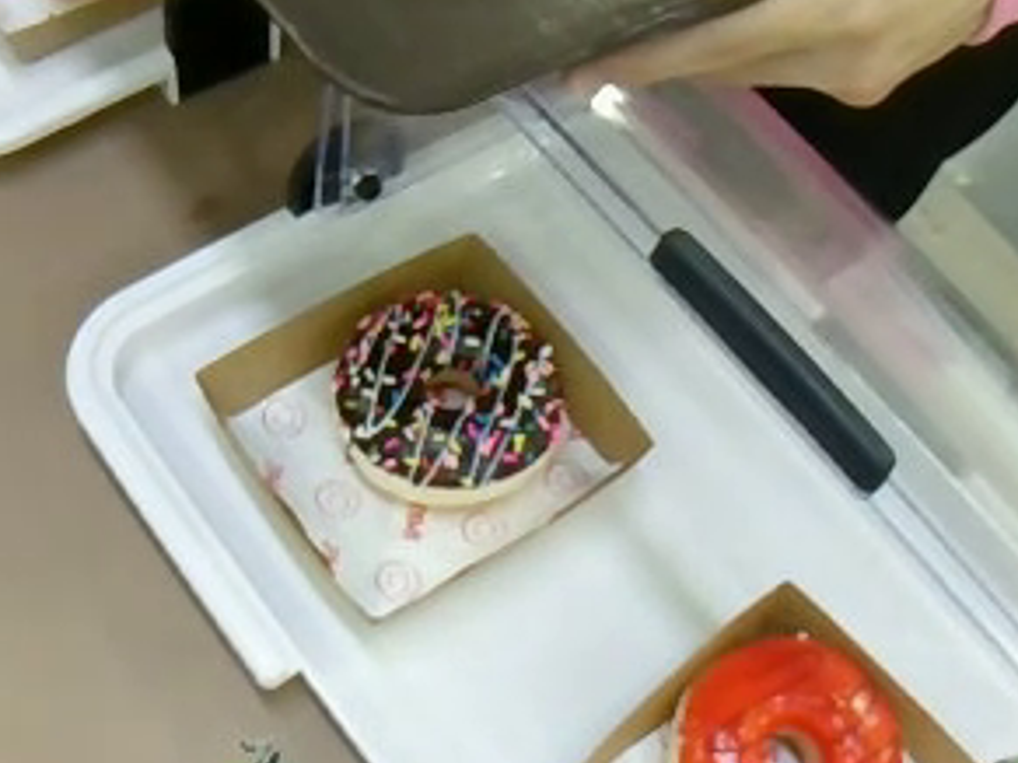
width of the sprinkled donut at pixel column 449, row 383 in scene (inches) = 3.5
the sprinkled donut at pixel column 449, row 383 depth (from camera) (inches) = 19.9
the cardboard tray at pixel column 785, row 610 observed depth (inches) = 19.5
